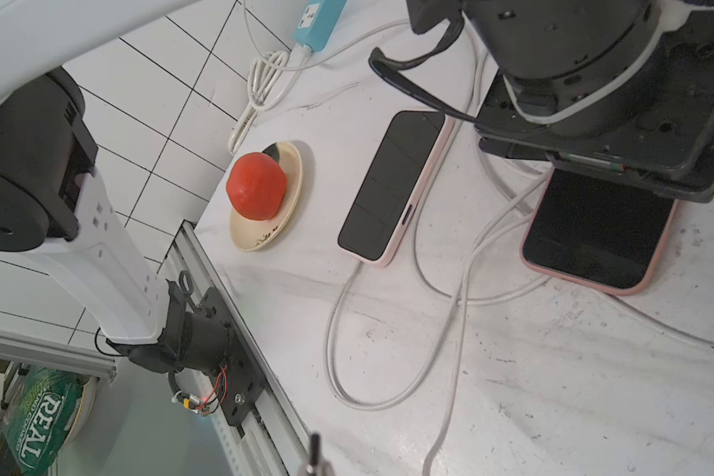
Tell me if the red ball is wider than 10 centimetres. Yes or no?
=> No.
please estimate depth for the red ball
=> About 53.1 centimetres.
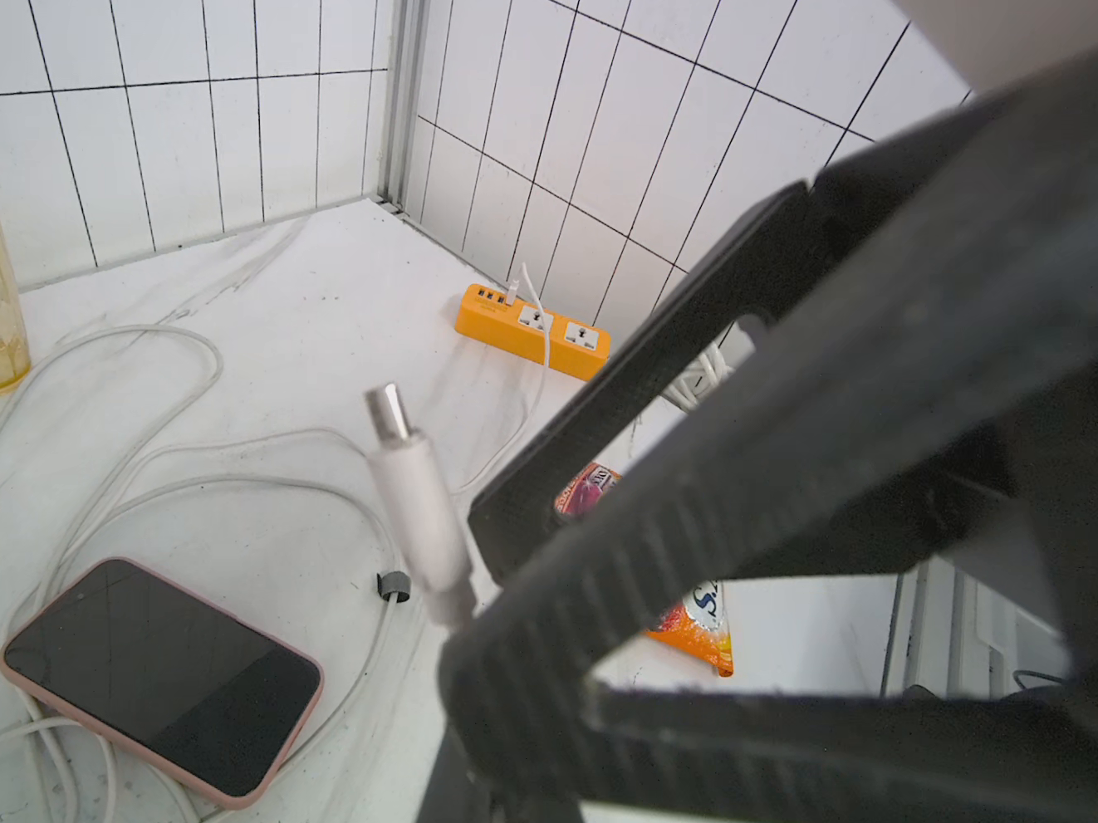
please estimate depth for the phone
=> About 28.1 centimetres.
